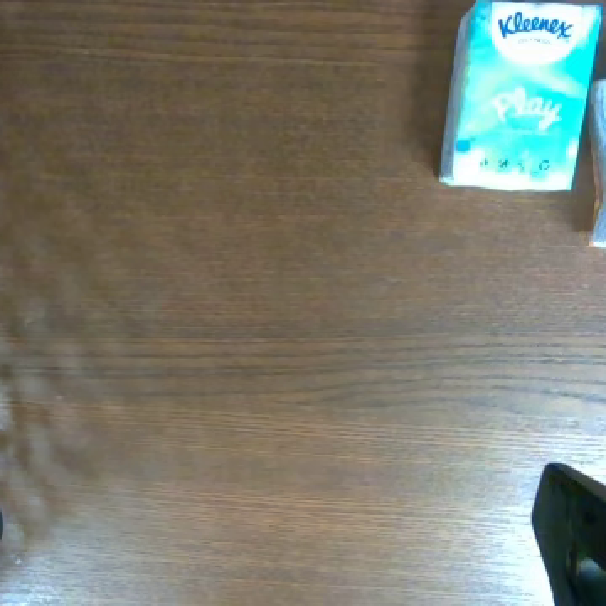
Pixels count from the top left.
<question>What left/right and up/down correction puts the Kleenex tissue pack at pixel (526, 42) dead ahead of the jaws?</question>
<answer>Right: 10.6cm / up: 7.1cm.</answer>
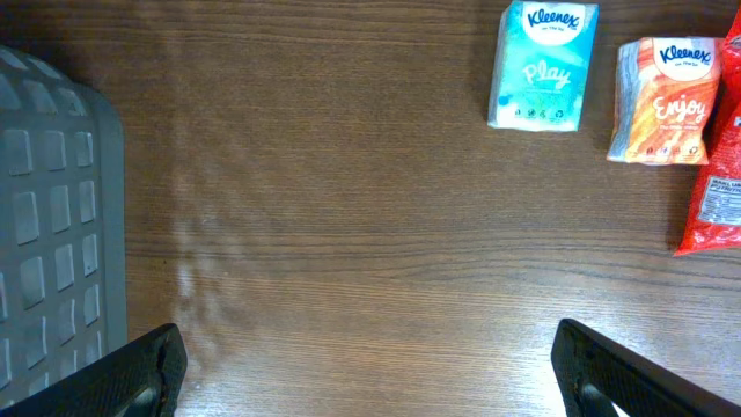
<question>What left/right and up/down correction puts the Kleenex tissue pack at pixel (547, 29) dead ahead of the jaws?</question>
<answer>Right: 10.7cm / up: 7.1cm.</answer>
